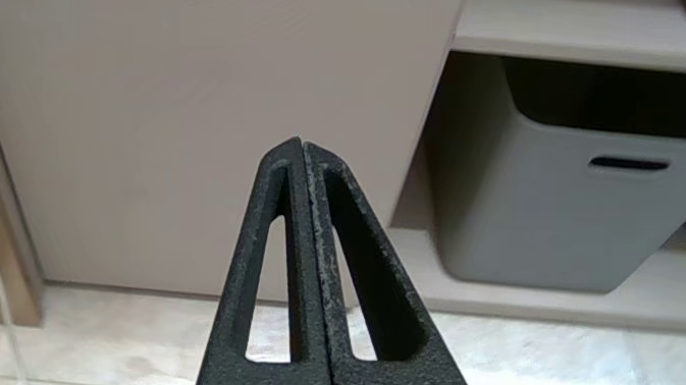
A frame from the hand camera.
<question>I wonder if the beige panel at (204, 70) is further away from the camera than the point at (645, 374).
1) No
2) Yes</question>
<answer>1)</answer>
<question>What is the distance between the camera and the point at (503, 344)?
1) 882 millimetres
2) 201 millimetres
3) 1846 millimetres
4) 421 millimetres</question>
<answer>1)</answer>
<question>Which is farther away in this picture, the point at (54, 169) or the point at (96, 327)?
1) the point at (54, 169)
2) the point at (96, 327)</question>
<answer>2)</answer>
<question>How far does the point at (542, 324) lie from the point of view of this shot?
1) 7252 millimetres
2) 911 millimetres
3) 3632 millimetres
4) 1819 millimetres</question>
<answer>2)</answer>
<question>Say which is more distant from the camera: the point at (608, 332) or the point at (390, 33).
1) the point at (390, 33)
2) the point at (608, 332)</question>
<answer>2)</answer>
